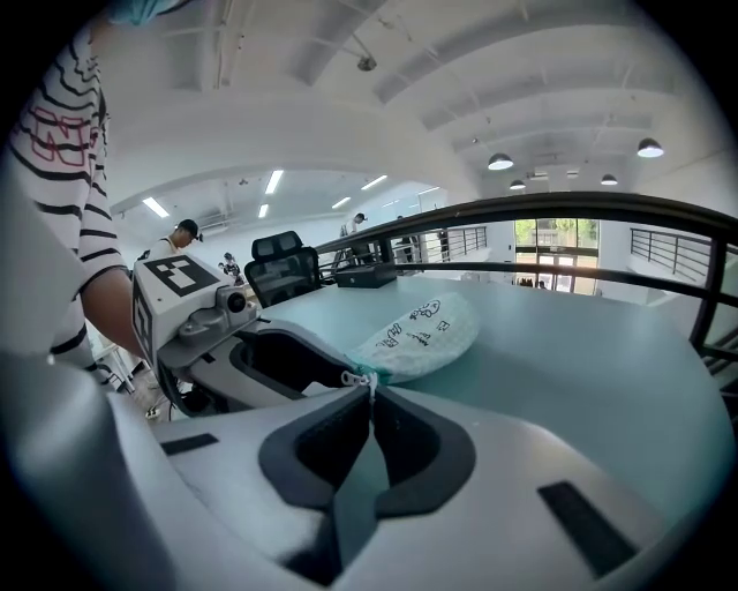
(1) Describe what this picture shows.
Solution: A gripper with dark-lined jaws works at a zippered pouch on a pale blue-green table, beside a person in a striped top, in a bright white hall with railings and hanging lamps.
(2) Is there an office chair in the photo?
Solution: Yes, a black office chair is in the background.
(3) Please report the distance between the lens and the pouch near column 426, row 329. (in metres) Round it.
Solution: 0.2 metres.
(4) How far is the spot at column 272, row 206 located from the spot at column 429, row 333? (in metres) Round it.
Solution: 6.3 metres.
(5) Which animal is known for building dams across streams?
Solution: The beaver is known for building dams.
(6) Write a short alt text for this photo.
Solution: Fisheye view of a gripper holding the zipper of a pale patterned pouch on a table.
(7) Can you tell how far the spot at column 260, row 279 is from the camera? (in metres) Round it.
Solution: 1.1 metres.
